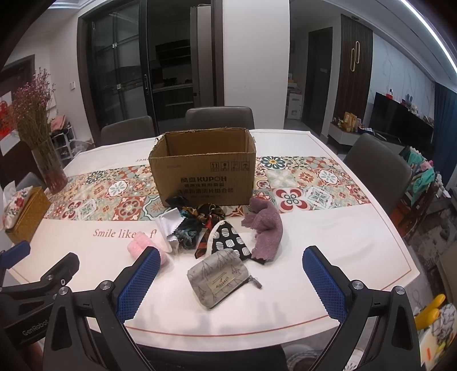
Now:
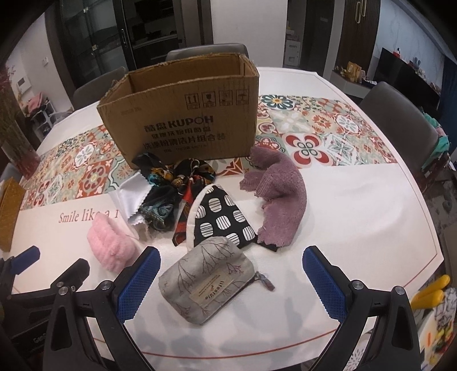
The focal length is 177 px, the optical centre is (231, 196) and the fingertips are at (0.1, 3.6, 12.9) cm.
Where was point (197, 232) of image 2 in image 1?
[214, 246]
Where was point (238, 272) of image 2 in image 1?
[237, 273]
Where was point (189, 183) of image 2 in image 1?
[209, 218]
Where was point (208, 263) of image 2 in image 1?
[221, 261]
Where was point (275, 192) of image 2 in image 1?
[263, 226]
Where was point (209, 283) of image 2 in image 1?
[219, 276]
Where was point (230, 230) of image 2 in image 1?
[234, 248]
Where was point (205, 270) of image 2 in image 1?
[218, 266]
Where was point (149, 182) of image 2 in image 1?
[181, 215]
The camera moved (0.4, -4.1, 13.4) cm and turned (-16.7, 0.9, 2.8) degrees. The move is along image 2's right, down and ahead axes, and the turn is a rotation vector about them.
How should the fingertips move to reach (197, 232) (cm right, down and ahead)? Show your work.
Same point in image 1: (214, 246)
Lens distortion: small
Corrected for the turn = (214, 246) rotated by (16.7, -0.9, -2.8) degrees = (213, 194)
Shift in y = 194 − 232 = -38 px
Pixels from centre = 194 − 196 = -2 px
Depth = (focal length × move down − pixels from centre × move ahead) ÷ shift = (177 × (-4.1) − (-2) × 13.4) ÷ (-38) = (-725.7 − (-26.8)) ÷ (-38) = -698.9 ÷ (-38) = 18.4 cm
Right of the camera ≈ -3.6 cm
Down from the camera ≈ 3.9 cm
From the fingertips = (right, down, depth) − fingertips = (-3.6, 3.9, 18.4) − (0.1, 3.6, 12.9) = (-3.7, 0.3, 5.5) cm
Between the fingers? no
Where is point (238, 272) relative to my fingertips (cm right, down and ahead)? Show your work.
Same point in image 1: (237, 273)
Lens distortion: small
Corrected for the turn = (237, 273) rotated by (16.7, -0.9, -2.8) degrees = (236, 217)
Shift in y = 217 − 272 = -55 px
Pixels from centre = 217 − 196 = 21 px
Depth = (focal length × move down − pixels from centre × move ahead) ÷ shift = (177 × (-4.1) − 21 × 13.4) ÷ (-55) = (-725.7 − 281.4) ÷ (-55) = -1007.1 ÷ (-55) = 18.3 cm
Right of the camera ≈ 0.8 cm
Down from the camera ≈ 8.4 cm
From the fingertips = (right, down, depth) − fingertips = (0.8, 8.4, 18.3) − (0.1, 3.6, 12.9) = (0.7, 4.8, 5.4) cm
Between the fingers? no
